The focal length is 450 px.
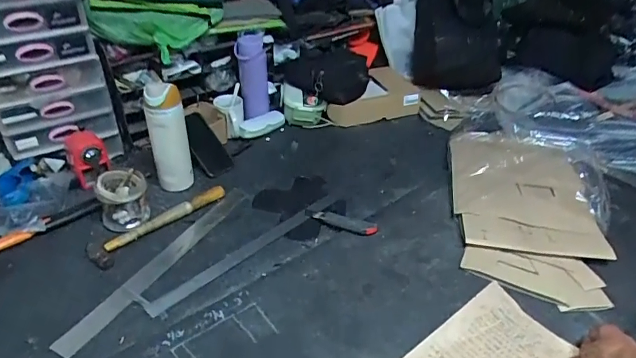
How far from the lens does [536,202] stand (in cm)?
104.0

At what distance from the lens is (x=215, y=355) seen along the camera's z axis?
69.8 cm

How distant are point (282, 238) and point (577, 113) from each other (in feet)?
3.27

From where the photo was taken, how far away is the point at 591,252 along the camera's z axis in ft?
3.01

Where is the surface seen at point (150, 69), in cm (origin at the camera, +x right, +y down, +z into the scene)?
(-42.1, -27.4, 113.2)

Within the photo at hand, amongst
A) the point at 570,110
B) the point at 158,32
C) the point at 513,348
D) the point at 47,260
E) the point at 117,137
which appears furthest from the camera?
the point at 570,110

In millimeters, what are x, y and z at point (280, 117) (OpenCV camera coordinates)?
(-106, -175, 1292)

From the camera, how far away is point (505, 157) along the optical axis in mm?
1070

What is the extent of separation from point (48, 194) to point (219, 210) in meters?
0.36

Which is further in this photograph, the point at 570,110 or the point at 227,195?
the point at 570,110

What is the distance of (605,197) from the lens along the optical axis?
97.9 centimetres

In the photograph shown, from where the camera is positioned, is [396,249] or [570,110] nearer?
[396,249]

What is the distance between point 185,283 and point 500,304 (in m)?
0.58

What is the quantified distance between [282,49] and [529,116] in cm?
77.6

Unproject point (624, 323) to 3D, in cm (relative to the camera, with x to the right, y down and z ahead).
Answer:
(53.9, 25.4, 79.3)

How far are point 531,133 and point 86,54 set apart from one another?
44.92 inches

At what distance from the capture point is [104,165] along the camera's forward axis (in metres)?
1.02

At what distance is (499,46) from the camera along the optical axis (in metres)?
1.59

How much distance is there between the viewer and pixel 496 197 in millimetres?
1005

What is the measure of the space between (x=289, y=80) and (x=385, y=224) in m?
0.61

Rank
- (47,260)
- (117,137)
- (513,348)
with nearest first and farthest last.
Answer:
(513,348)
(47,260)
(117,137)

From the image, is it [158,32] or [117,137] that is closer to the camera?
[158,32]

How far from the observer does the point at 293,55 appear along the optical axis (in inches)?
51.21
